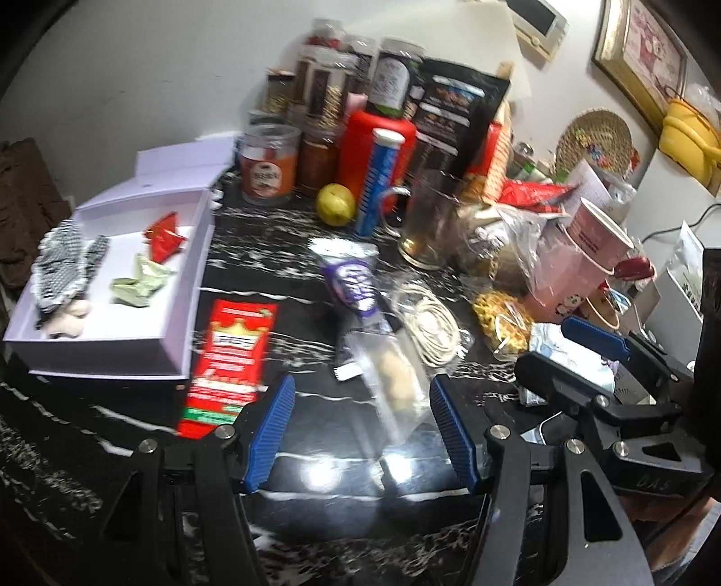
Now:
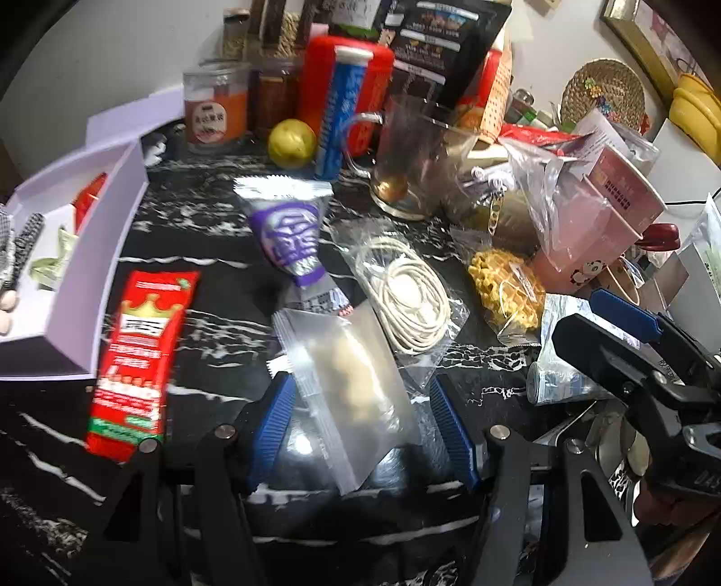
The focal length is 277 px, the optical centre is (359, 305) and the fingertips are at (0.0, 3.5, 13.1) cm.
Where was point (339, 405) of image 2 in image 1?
[390, 393]
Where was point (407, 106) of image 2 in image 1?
[428, 181]
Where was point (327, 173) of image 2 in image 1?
[365, 231]
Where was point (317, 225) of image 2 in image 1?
[371, 277]
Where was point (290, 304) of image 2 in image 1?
[355, 329]
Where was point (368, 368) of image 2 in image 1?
[407, 369]
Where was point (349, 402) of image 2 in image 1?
[395, 391]
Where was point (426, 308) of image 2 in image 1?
[442, 334]
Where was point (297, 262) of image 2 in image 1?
[360, 301]
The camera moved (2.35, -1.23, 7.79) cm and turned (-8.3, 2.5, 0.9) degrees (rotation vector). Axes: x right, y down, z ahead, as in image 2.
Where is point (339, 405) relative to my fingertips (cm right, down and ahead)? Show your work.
In image 1: (390, 393)
Lens distortion: small
Corrected for the turn = (390, 393) rotated by (8.3, -2.5, -0.9) degrees = (378, 350)
Disparity in y = 350 − 405 = -55 px
Pixels from centre = 350 − 305 = 45 px
Depth = (focal length × move down − pixels from centre × move ahead) / disparity = (277 × (-1.23) − 45 × 7.79) / (-55) = (-340.71 − 350.55) / (-55) = -691.26 / (-55) = 12.6 cm
Right of the camera ≈ -0.9 cm
Down from the camera ≈ 4.8 cm
From the fingertips = (right, down, depth) − fingertips = (-0.9, 4.8, 12.6) − (0.0, 3.5, 13.1) = (-0.9, 1.3, -0.5) cm
Between the fingers? maybe
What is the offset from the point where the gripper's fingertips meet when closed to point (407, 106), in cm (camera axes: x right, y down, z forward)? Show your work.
In image 1: (428, 181)
Lens distortion: too large to triangulate
Depth ≈ 21.6 cm
Right of the camera ≈ 4.7 cm
Down from the camera ≈ -19.4 cm
From the fingertips = (right, down, depth) − fingertips = (4.7, -19.4, 21.6) − (0.0, 3.5, 13.1) = (4.7, -22.9, 8.5) cm
Between the fingers? no
